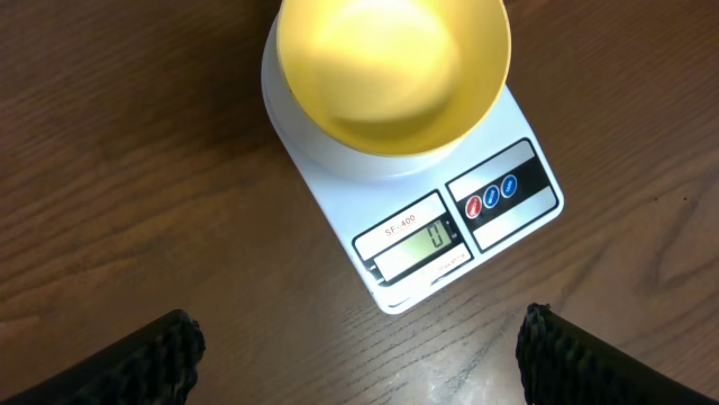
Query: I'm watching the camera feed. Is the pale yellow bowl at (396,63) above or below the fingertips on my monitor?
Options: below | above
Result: above
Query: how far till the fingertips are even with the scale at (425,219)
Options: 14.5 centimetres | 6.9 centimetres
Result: 14.5 centimetres
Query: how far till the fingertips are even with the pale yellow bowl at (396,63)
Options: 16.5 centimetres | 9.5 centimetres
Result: 16.5 centimetres
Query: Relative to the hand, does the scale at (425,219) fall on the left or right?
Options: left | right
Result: right
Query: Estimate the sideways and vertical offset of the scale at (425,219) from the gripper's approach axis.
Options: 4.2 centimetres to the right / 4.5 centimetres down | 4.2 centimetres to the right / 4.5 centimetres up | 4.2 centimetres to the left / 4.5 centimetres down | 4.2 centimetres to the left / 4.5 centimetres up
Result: 4.2 centimetres to the right / 4.5 centimetres down
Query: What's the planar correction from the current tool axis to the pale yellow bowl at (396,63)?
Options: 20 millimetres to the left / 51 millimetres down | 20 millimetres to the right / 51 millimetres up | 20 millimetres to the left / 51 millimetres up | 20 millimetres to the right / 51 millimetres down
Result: 20 millimetres to the right / 51 millimetres up
